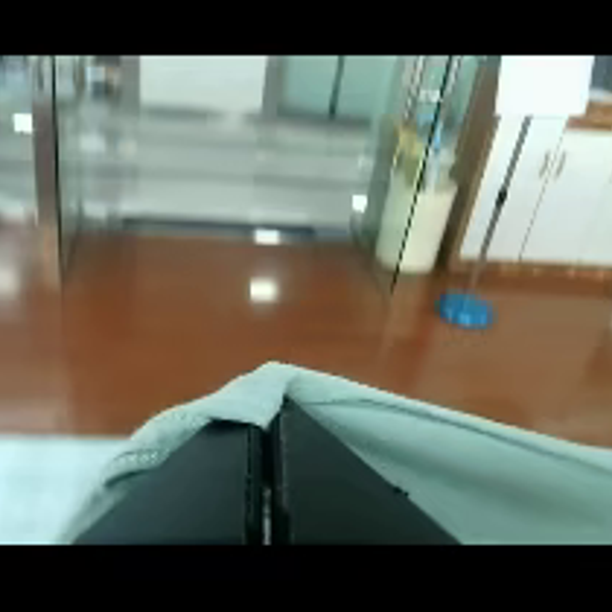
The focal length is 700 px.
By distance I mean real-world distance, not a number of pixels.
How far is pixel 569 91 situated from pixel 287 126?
65.6 centimetres

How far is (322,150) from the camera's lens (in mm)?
1730

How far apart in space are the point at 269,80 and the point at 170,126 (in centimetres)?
25.4

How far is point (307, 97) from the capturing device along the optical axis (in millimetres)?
1656

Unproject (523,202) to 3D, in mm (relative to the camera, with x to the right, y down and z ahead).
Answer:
(552, -264, 1808)

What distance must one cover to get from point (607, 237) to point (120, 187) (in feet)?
4.203

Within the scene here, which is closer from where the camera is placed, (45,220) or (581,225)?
(45,220)

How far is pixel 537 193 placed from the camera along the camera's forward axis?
1.800 metres

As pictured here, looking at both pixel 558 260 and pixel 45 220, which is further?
pixel 558 260

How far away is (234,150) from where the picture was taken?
1.686 m

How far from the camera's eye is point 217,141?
166.6 cm

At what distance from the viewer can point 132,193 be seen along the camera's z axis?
5.562 feet

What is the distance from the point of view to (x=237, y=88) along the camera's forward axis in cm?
161.2

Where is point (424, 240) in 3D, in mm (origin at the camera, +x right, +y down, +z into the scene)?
(297, -166, 1783)

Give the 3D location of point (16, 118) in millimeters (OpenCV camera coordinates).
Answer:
(-621, -403, 1479)

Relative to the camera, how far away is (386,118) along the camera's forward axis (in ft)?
5.613

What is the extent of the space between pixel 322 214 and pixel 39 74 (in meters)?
0.751

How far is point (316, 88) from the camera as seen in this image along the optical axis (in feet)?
5.413

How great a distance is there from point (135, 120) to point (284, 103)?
349 millimetres

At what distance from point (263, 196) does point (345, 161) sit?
22.2 centimetres
